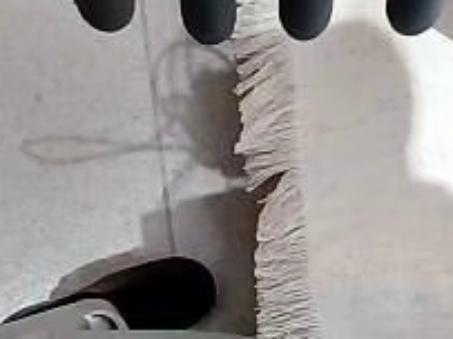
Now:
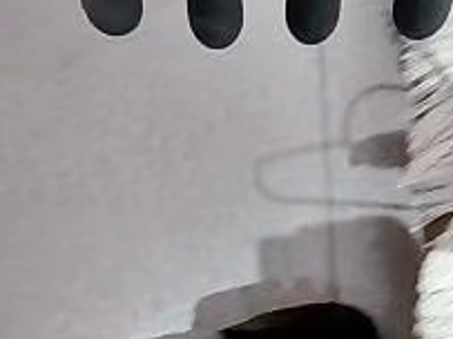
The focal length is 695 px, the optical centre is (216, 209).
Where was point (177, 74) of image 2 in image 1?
out of view
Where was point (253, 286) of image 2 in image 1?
[93, 253]
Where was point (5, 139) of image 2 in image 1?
out of view
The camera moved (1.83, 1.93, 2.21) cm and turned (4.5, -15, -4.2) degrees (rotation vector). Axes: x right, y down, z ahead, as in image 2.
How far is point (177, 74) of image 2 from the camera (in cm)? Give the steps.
In image 1: out of view, so can't triangulate
Estimated depth ≈ 62.2 cm
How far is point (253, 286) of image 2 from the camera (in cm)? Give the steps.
In image 1: (93, 253)
Lens distortion: small
Without the rotation = (93, 253) rotated by (-4.5, 15, 4.2) degrees = (271, 305)
Shift in y = 305 - 286 = 19 px
Pixels from centre = 305 - 209 = 96 px
Depth = (focal length * move down - pixels from centre * move ahead) / shift = (695 * 1.93 - 96 * 2.21) / 19 = (1341.35 - 212.16) / 19 = 1129.19 / 19 = 59.4 cm
